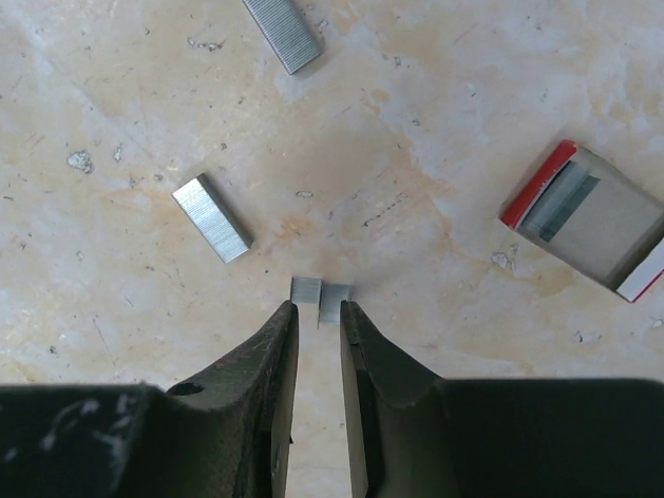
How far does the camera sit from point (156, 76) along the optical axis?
0.474 feet

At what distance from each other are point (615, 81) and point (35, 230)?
228 millimetres

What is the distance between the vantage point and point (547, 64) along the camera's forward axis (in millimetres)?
146

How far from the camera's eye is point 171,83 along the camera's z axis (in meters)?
0.146

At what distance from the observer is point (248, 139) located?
153 millimetres

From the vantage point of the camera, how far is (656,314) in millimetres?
185

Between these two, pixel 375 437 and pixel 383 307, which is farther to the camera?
pixel 383 307

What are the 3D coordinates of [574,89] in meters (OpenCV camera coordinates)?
(0.088, -0.058, 0.149)

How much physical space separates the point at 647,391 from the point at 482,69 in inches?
5.41

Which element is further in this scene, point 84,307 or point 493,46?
point 84,307

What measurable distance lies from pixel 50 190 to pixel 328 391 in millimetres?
146

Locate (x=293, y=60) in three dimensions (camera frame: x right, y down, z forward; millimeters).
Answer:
(-13, -63, 137)

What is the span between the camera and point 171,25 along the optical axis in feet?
0.456

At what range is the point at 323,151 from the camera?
0.155 meters

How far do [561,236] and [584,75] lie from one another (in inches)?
2.43

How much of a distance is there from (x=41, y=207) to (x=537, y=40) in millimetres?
195

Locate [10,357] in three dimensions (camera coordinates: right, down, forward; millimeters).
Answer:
(-147, 49, 186)

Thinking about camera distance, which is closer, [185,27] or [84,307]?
[185,27]

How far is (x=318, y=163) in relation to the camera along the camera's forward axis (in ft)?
0.515

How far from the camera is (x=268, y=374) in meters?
0.084

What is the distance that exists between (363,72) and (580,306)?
137 mm

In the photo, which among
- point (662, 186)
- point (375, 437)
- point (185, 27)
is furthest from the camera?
point (662, 186)

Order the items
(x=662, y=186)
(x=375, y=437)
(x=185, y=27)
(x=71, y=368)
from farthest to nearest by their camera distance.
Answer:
(x=71, y=368) → (x=662, y=186) → (x=185, y=27) → (x=375, y=437)
